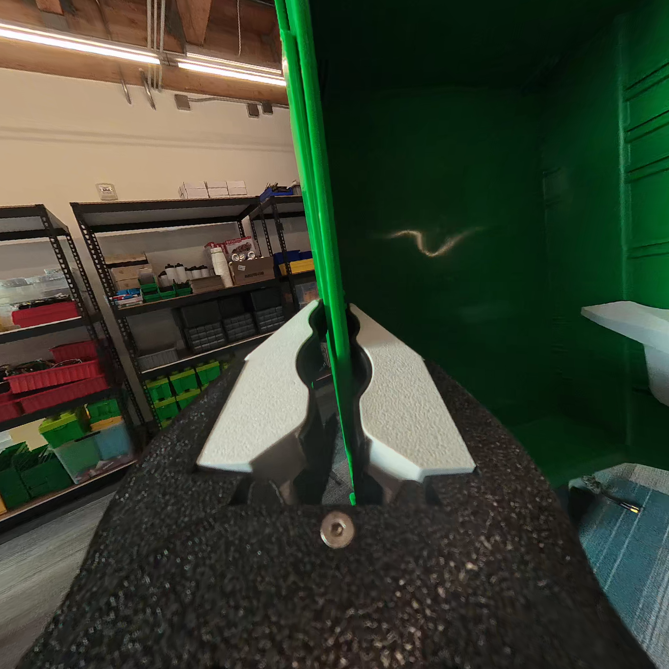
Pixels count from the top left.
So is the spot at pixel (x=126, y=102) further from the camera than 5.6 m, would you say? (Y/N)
N
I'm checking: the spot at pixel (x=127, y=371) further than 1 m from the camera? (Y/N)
Y
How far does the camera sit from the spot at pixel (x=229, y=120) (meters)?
about 2.77 m
